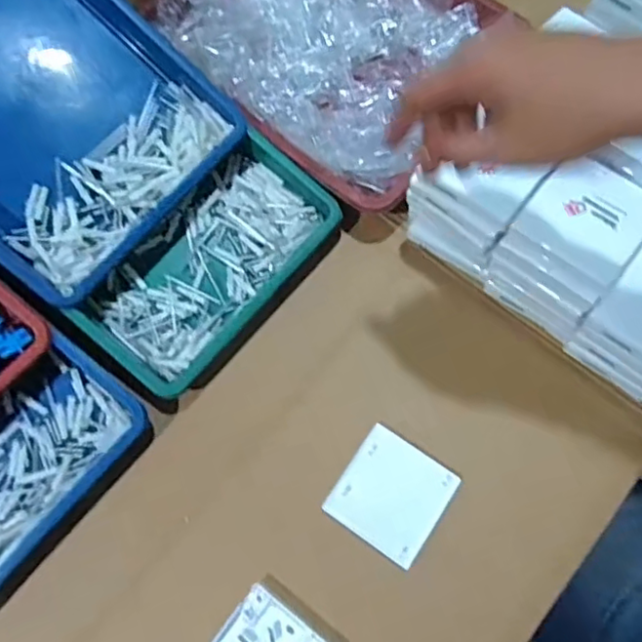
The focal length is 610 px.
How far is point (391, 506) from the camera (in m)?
0.512
